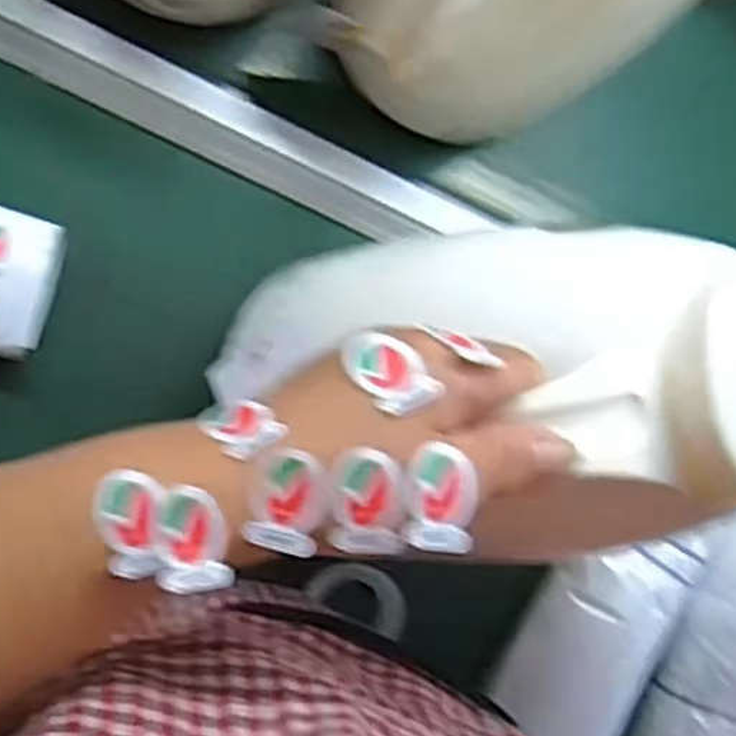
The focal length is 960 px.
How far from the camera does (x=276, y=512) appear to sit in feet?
0.901

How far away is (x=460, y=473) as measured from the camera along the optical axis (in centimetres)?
28.1

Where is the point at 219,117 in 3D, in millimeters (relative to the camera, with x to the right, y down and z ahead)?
(-89, -145, 556)

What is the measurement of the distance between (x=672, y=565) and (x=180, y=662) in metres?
0.339

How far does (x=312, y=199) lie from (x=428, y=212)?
0.066 meters

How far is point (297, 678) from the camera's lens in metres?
0.339

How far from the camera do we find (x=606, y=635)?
0.561 meters

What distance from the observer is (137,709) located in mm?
289

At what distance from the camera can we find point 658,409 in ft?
1.083

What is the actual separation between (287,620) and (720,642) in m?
0.300

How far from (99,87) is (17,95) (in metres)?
0.046

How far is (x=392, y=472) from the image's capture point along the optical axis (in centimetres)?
27.4

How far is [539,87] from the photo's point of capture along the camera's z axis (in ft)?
1.765

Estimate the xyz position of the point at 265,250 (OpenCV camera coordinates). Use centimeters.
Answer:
(-6.2, -6.7, 55.1)

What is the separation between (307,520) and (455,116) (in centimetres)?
35.6

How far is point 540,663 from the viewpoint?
0.574 m

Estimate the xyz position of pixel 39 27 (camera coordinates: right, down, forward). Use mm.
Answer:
(-188, -193, 531)
